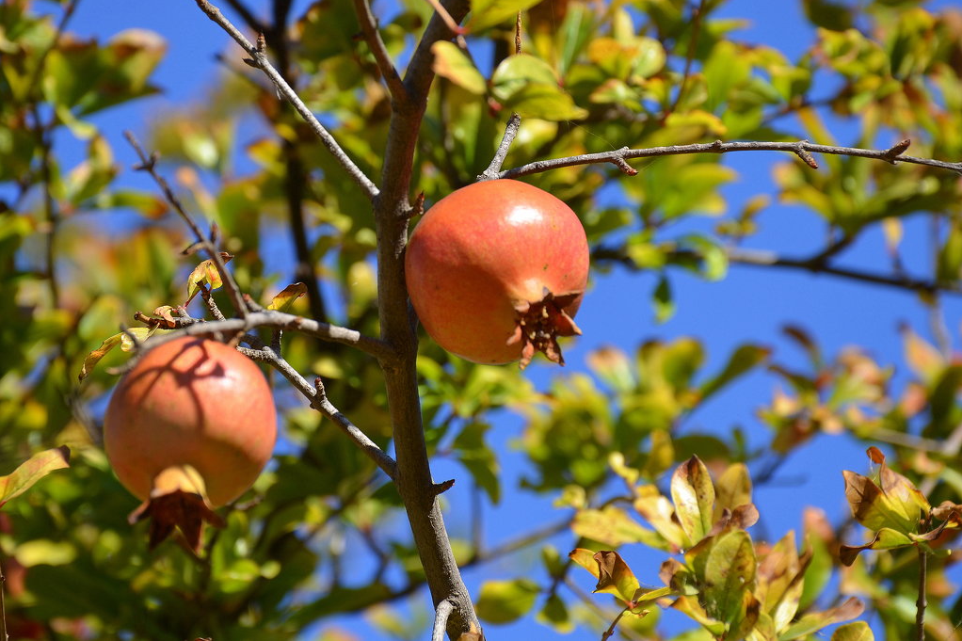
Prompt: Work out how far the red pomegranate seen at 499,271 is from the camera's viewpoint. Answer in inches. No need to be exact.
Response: about 25 in

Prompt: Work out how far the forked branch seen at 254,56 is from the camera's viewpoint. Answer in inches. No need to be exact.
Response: about 27 in

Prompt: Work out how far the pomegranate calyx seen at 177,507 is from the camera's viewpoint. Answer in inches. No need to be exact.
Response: about 24 in

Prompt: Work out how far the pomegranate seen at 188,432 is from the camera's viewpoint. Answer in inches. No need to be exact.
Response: about 24 in

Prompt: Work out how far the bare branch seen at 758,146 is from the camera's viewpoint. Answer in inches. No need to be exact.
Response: about 26 in

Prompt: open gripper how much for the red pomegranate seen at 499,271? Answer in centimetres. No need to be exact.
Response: about 8 cm

